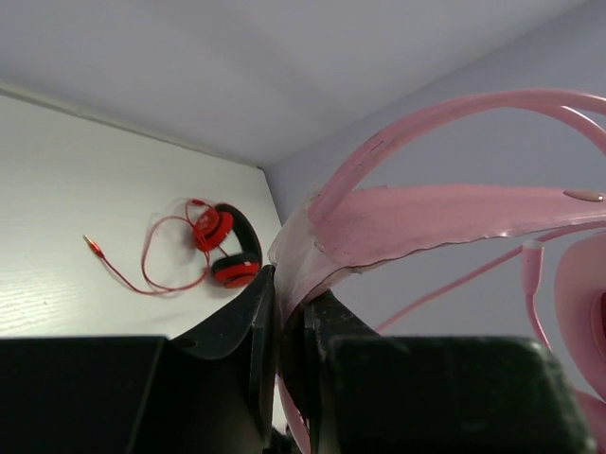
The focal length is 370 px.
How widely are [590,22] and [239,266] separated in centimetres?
83.1

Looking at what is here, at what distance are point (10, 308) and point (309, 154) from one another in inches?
30.17

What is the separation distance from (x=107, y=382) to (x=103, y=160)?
25.02 inches

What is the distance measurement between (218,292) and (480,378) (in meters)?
0.700

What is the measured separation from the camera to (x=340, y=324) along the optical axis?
0.279ft

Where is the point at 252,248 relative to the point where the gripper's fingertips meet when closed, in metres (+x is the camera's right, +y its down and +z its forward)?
(-0.112, 0.019, 0.668)

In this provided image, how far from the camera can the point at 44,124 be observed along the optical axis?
51.0cm

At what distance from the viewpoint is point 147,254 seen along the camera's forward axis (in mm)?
584

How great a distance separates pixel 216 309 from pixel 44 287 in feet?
0.965

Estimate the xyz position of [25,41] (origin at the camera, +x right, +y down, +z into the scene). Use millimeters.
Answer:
(-332, -227, 435)

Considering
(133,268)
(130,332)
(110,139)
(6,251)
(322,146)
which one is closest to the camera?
(6,251)

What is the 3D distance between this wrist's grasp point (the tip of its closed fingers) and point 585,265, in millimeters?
132

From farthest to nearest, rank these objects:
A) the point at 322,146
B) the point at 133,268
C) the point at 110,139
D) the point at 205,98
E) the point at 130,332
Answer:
the point at 322,146 > the point at 205,98 > the point at 110,139 > the point at 133,268 > the point at 130,332

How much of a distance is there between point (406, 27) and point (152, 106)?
46.5cm

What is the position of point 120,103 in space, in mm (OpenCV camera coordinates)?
(-302, -210, 599)

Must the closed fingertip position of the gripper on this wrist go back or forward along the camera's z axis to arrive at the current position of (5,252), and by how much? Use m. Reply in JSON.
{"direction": "forward", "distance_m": 0.261}

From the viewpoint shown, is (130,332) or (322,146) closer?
(130,332)

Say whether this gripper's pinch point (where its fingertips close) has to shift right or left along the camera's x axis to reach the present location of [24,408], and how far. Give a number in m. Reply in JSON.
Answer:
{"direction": "left", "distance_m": 0.017}

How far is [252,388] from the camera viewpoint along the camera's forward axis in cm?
6.8

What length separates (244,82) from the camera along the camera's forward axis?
65.5cm

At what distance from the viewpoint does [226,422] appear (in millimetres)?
58

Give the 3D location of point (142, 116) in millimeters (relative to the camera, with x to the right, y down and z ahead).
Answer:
(-289, -205, 651)

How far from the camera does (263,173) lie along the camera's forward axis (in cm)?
105.9

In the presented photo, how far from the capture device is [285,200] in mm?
1056

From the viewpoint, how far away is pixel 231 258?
0.671 meters

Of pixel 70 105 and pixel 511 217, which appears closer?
pixel 511 217

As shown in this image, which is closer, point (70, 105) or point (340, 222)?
point (340, 222)
